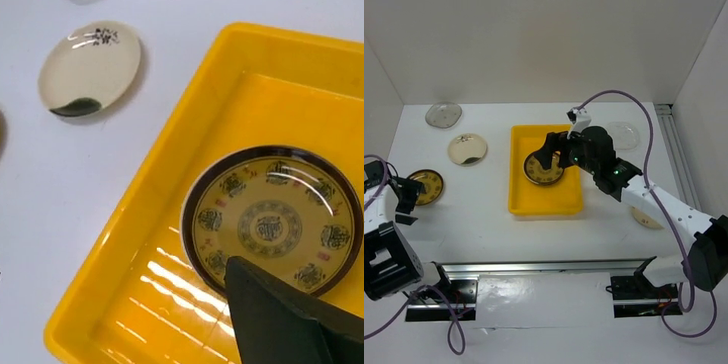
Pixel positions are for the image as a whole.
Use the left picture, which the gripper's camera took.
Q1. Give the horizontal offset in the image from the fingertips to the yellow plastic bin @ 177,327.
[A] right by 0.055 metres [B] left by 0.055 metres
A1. A

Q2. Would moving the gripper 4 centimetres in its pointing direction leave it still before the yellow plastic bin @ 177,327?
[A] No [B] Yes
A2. B

